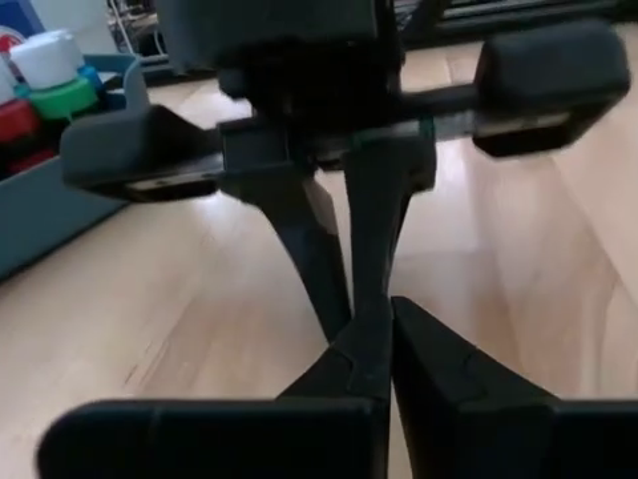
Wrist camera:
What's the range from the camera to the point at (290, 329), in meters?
Roughly 0.179 meters.

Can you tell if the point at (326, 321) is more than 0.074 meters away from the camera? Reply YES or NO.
YES

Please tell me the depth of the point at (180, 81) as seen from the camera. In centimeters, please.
That's 54.0 centimeters.

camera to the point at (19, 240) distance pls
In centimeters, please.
I'd estimate 24.8 centimeters.

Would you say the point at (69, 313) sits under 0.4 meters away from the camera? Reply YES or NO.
YES

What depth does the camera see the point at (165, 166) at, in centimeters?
Roughly 15.8 centimeters from the viewpoint.

